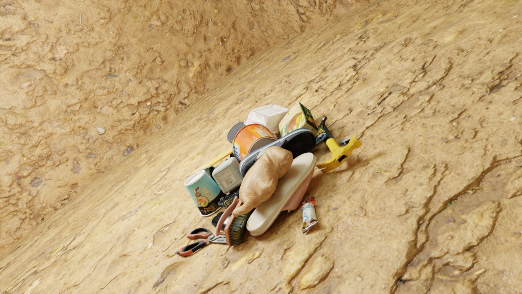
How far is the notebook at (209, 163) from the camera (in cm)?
134.4
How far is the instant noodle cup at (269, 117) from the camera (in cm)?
143.7
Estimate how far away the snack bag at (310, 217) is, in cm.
86.4
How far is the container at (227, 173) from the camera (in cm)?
120.4
